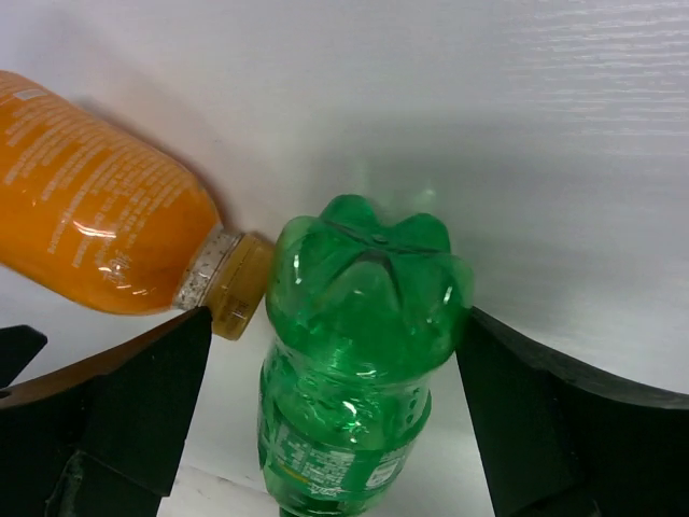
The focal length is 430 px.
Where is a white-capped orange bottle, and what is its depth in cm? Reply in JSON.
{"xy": [109, 223], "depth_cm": 12.9}
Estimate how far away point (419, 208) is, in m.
0.15
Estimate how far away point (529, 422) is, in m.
0.09
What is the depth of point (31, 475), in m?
0.07
